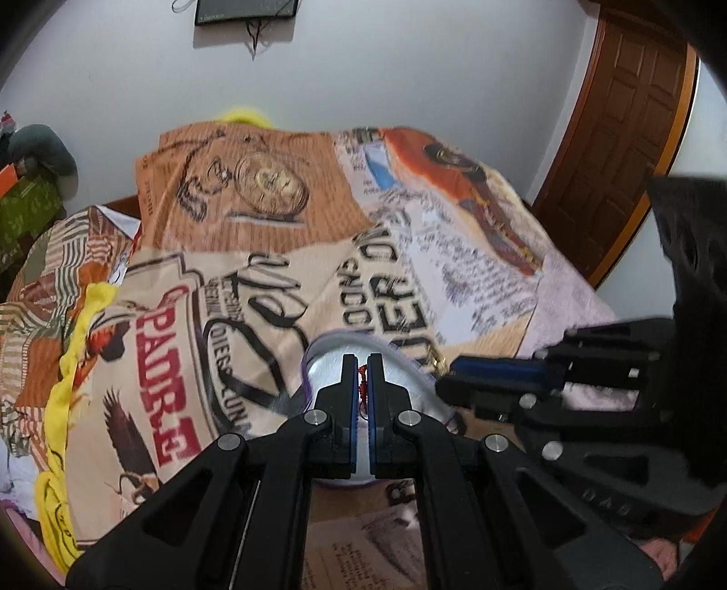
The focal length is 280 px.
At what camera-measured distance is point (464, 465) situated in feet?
0.21

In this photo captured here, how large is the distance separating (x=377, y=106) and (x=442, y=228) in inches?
44.70

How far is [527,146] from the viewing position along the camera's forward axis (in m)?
1.55

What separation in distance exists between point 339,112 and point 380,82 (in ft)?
0.82

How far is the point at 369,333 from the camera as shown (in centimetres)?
22.0

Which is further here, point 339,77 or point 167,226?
point 339,77

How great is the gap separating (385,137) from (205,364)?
2.141ft

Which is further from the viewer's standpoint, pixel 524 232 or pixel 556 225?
pixel 556 225

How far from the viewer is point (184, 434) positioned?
130mm

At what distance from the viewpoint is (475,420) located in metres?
0.18

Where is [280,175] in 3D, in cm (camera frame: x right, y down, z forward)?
(-14.1, -19.7, 42.7)

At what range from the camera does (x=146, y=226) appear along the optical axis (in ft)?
0.94

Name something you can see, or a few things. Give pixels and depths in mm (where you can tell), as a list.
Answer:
- red cord (361,384)
- brown door (627,135)
- box (325,363): 179 mm
- yellow cloth (72,363)

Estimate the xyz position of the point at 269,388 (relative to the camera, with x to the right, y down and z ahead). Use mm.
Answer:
(-64, 65, 174)

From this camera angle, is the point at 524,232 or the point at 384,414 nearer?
the point at 384,414

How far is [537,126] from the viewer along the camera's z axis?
1424 millimetres

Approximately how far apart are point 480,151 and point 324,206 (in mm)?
1520

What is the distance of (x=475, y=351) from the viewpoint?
22.1cm
